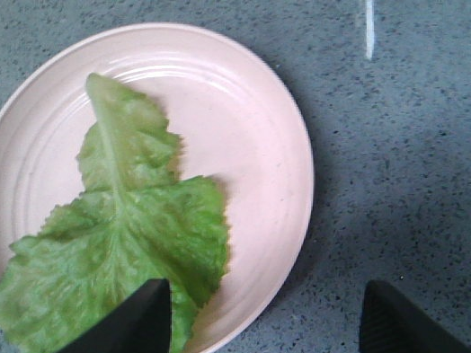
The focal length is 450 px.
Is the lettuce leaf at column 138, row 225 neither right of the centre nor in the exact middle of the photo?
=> yes
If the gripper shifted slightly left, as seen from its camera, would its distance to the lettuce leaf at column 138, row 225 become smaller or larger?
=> smaller
